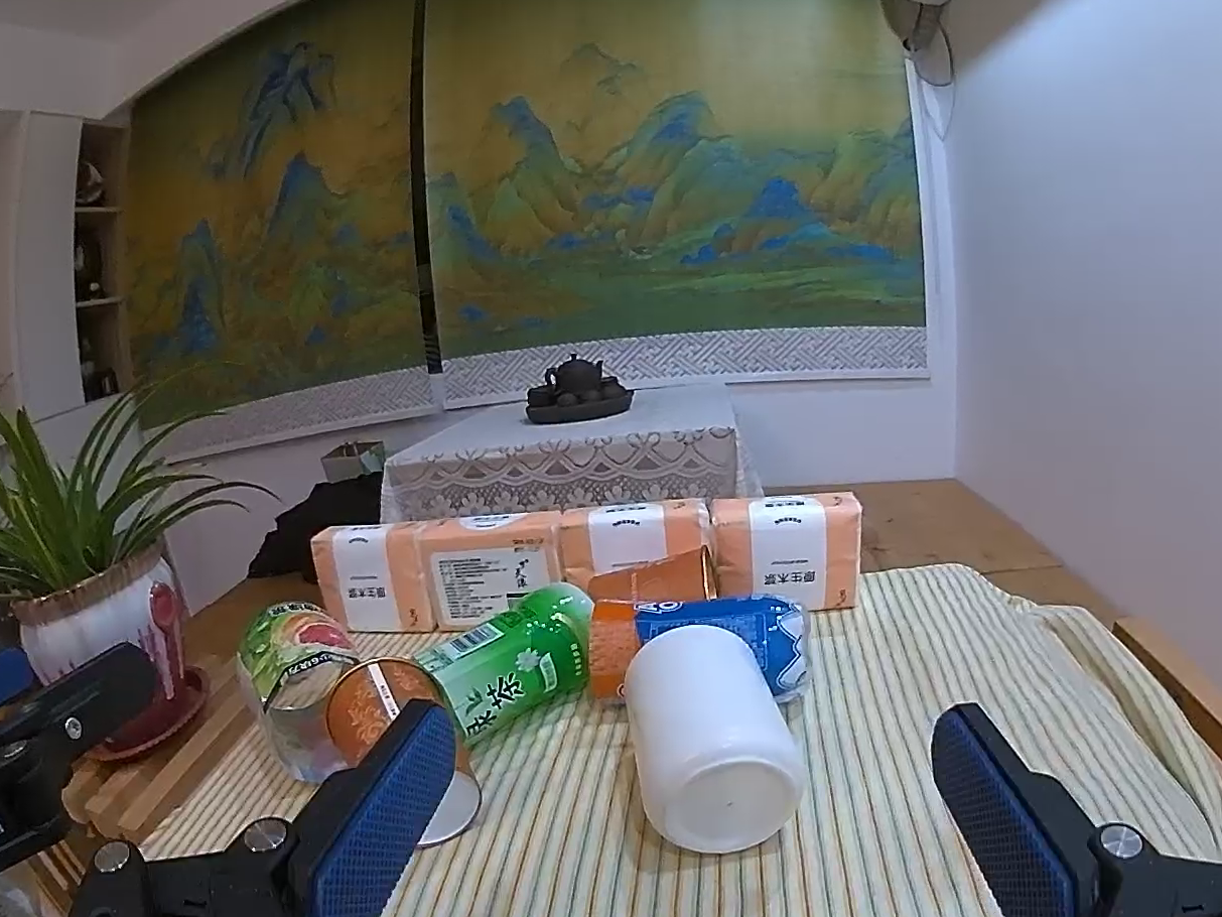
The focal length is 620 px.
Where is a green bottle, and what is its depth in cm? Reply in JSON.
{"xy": [523, 658], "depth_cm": 35.0}
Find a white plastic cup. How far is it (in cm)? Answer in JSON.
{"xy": [718, 758], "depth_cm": 23.5}
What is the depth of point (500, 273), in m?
1.68
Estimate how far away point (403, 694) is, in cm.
28.7
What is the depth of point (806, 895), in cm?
23.2
